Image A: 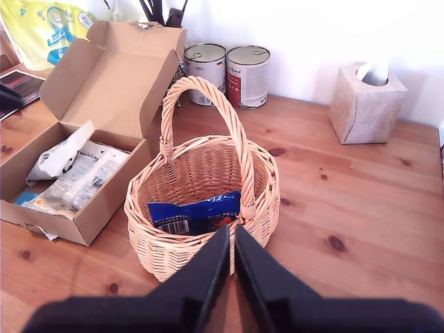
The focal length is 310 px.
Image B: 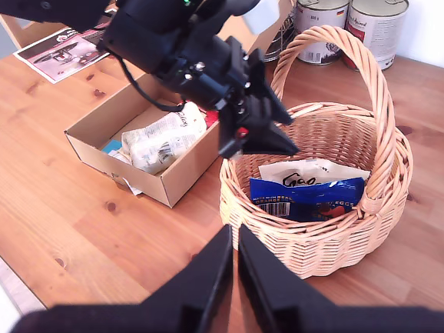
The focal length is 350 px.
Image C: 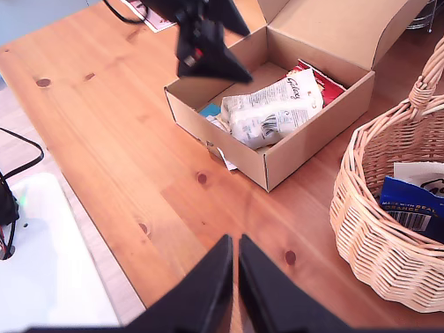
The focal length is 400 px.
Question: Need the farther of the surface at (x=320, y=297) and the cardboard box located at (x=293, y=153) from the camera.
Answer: cardboard box located at (x=293, y=153)

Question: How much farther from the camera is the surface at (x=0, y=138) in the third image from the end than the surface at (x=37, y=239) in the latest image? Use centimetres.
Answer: 20.7

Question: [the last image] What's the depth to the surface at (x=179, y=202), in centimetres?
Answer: 50.6

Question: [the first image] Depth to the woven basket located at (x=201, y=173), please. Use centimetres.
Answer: 52.3

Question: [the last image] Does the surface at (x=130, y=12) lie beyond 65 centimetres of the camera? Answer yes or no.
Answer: Yes

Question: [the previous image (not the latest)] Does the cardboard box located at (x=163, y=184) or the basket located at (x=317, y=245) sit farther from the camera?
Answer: cardboard box

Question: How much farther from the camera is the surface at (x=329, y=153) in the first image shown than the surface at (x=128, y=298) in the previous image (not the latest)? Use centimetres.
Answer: 22.4

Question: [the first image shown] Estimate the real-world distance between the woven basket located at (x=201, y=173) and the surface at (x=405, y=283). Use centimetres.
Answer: 33.7

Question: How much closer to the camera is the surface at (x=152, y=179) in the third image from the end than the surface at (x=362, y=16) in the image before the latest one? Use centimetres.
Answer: 16.7

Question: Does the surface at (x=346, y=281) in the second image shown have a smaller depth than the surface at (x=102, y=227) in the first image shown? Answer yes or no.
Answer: Yes

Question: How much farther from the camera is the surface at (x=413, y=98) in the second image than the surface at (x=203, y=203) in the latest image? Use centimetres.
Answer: 12.2

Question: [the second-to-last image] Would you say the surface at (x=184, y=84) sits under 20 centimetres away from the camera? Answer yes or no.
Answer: No

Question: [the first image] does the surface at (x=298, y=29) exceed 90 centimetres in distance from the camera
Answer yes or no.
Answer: No

